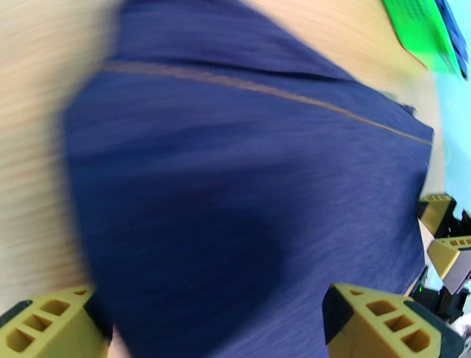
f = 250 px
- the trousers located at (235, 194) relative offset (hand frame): right 0.4 centimetres, then up 3.2 centimetres, then forward 3.1 centimetres
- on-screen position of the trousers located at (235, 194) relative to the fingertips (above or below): above
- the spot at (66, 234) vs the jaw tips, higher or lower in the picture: higher
